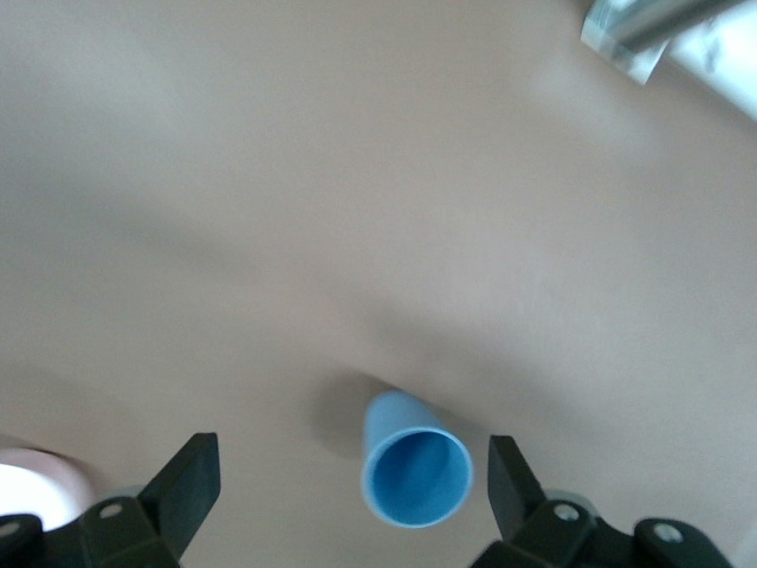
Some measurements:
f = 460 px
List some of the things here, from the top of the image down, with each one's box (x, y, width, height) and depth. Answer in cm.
blue plastic cup: [362, 390, 111, 138]; 38.6 cm
white round object: [0, 448, 93, 83]; 37.9 cm

